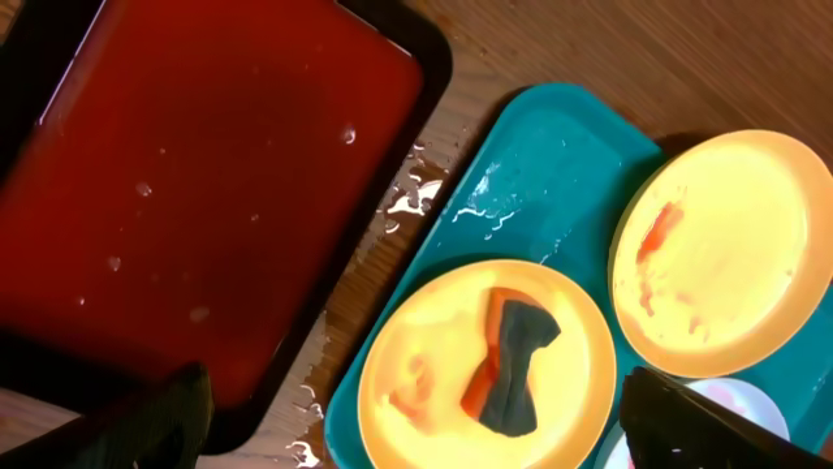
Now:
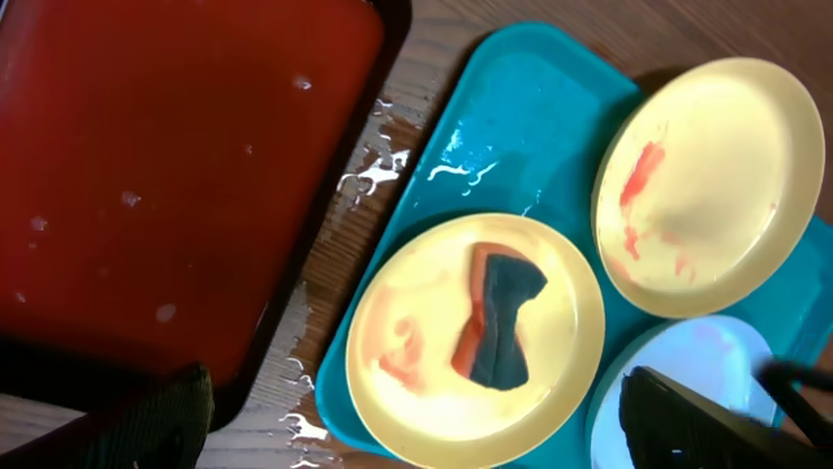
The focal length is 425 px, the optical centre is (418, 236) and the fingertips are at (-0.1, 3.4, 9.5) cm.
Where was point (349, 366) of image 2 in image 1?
[361, 399]
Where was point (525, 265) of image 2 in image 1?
[540, 313]
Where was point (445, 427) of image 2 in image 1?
[449, 466]
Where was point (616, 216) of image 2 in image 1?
[632, 272]
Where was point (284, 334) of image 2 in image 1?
[301, 360]
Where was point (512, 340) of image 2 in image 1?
[523, 386]
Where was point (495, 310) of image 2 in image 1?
[509, 355]
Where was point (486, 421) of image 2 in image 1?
[492, 465]
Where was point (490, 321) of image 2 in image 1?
[504, 365]
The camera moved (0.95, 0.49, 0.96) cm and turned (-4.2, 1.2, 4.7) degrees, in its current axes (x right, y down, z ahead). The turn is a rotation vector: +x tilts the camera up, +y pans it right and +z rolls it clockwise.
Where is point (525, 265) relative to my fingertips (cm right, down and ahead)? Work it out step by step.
Same point in image 1: (540, 313)
Lens distortion: small
Without the rotation = (540, 313) rotated by (4.2, -1.2, -4.7) degrees = (534, 271)
Disparity in x = 534 − 525 = 9 px, too small to triangulate
Estimated depth ≈ 29.1 cm
Right of the camera = (x − centre x) × depth ÷ focal length = (525 − 418) × 29.1 ÷ 425 = 7.3 cm
Down from the camera = (y − centre y) × depth ÷ focal length = (265 − 236) × 29.1 ÷ 425 = 2.0 cm
Offset = (right, down, depth) − fingertips = (7.3, 2.0, 29.1) − (-0.1, 3.4, 9.5) = (7.4, -1.4, 19.6) cm
Between the fingers? no
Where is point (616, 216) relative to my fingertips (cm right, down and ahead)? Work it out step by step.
Same point in image 1: (632, 272)
Lens distortion: small
Without the rotation = (632, 272) rotated by (4.2, -1.2, -4.7) degrees = (621, 224)
Disparity in y = 224 − 216 = 8 px, too small to triangulate
Estimated depth ≈ 30.6 cm
Right of the camera = (x − centre x) × depth ÷ focal length = (616 − 418) × 30.6 ÷ 425 = 14.3 cm
Down from the camera = (y − centre y) × depth ÷ focal length = (216 − 236) × 30.6 ÷ 425 = -1.4 cm
Offset = (right, down, depth) − fingertips = (14.3, -1.4, 30.6) − (-0.1, 3.4, 9.5) = (14.4, -4.8, 21.1) cm
Between the fingers? no
